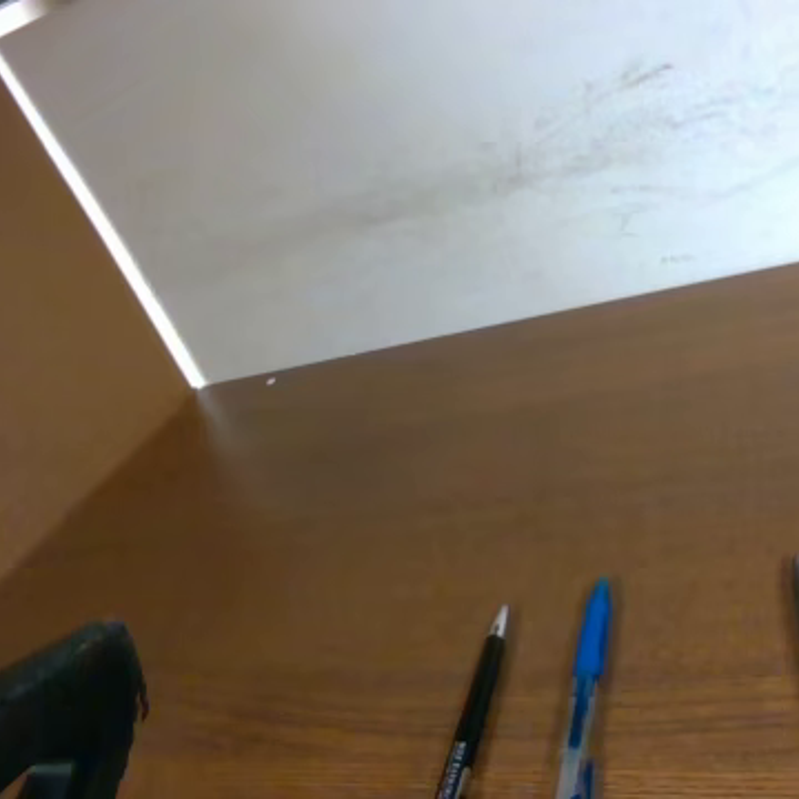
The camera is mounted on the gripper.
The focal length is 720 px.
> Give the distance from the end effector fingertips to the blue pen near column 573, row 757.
Roughly 199mm.
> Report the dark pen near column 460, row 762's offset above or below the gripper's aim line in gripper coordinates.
The up/down offset of the dark pen near column 460, row 762 from the tool axis, in the tool frame, is 177mm down.
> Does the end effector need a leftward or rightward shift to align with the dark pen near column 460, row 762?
Left, judging by the image.
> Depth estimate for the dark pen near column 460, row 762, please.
I'd say 279mm.
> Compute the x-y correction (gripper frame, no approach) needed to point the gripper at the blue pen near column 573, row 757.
It's 28mm right and 164mm down in the gripper's frame.
